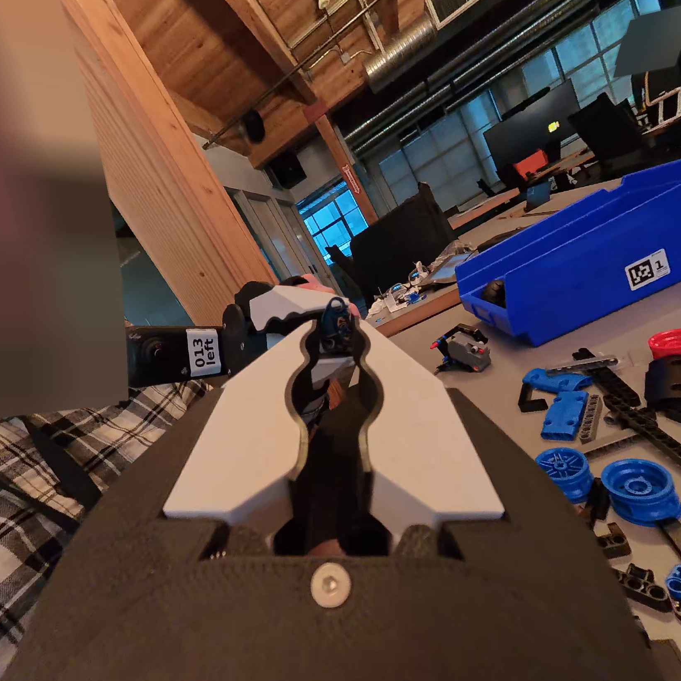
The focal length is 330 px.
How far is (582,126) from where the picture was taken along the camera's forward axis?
2.256 m

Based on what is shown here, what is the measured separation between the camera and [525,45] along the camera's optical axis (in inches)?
199.93

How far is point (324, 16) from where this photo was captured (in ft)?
13.111

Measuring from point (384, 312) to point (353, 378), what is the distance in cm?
54.8

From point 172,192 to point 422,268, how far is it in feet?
2.131

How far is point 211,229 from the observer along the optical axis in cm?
70.4

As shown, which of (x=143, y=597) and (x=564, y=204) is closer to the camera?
(x=143, y=597)

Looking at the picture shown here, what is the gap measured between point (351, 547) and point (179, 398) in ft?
0.794

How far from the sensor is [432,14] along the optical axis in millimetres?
3797

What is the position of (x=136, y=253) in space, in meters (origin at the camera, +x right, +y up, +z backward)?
(-2.297, 0.962, -3.771)

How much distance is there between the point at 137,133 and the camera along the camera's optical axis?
662 mm

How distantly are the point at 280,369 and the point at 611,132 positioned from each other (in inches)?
113.50

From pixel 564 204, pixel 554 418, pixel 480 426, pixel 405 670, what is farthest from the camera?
pixel 564 204

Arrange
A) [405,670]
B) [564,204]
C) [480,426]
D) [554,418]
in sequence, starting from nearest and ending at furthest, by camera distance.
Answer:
[405,670] → [480,426] → [554,418] → [564,204]

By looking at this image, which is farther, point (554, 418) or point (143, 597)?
point (554, 418)

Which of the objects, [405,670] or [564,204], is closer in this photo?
[405,670]

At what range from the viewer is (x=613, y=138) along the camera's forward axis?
213.2cm

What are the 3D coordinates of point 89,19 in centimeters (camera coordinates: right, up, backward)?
(-46.1, 58.4, -63.1)

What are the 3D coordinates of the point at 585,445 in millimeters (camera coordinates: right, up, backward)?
(174, -76, -238)

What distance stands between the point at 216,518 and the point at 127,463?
10.71 inches

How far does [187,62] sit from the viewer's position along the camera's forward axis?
3.444 meters

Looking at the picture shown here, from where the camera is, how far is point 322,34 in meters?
4.221

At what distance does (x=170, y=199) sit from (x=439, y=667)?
0.813 meters
